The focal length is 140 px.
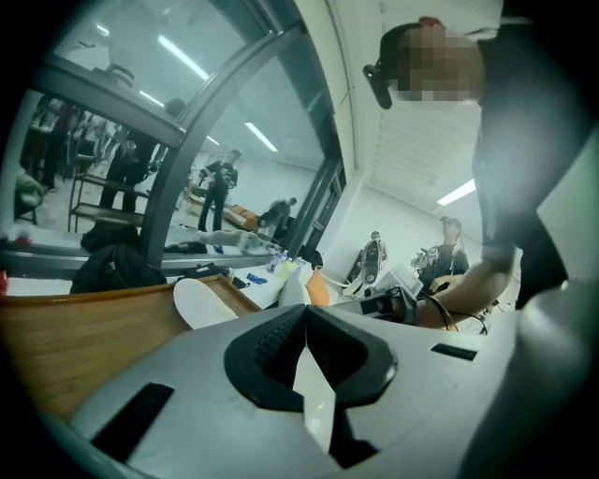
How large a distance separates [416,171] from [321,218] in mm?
2142

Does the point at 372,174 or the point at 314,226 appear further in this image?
the point at 372,174

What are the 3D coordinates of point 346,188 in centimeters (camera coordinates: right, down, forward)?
(93.7, -102.3, 276.4)

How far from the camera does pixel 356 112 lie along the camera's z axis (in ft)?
4.599

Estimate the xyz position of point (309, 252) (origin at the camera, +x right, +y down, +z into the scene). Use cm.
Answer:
(13.5, 24.2, 238.5)

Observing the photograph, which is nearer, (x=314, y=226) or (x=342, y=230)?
(x=314, y=226)

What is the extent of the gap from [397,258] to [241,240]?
347.7 centimetres

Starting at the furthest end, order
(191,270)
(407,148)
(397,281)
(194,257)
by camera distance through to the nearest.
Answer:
(407,148)
(194,257)
(191,270)
(397,281)

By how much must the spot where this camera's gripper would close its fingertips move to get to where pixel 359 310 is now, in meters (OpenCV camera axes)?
(0.075, 0.049, 0.069)

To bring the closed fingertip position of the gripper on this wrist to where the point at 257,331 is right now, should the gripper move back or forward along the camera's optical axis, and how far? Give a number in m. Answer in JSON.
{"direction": "back", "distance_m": 0.046}

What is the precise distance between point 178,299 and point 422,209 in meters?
4.385

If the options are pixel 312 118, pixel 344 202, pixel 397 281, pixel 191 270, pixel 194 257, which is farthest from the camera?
pixel 344 202

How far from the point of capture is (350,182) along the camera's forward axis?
274.9 centimetres

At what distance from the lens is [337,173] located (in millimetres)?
2071

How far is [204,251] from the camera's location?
966 mm

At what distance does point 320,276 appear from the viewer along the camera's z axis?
1618 mm

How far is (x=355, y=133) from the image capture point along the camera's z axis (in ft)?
5.860

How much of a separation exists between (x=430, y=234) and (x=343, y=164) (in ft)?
9.757

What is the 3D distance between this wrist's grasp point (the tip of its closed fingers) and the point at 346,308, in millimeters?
100

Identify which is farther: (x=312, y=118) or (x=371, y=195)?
(x=371, y=195)

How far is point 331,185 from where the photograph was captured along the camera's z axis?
2.305 m

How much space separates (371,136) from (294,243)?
6.847 ft

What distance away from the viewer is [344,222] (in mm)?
3002

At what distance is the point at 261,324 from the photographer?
0.070m

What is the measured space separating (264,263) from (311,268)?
524mm

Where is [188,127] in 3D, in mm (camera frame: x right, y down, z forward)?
(-439, -430, 378)

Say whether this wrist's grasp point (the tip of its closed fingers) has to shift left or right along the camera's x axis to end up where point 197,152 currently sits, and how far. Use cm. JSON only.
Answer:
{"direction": "left", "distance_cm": 43.6}
